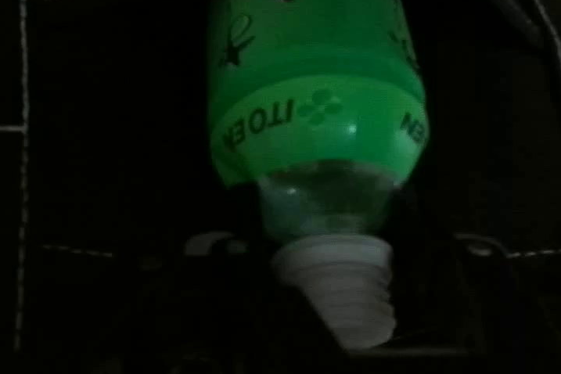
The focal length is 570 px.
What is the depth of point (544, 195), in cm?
21.6
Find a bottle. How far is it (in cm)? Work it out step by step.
Location: (318, 118)
Edges: (212, 156), (427, 132)
Apparent span = √((427 - 212)² + (156 - 132)²) = 216 px
Actual span ≈ 5.9 cm
Depth = focal length · actual span / apparent span = 570 · 5.9 / 216 = 15.6 cm
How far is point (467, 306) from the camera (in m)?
0.104
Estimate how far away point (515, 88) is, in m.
0.227
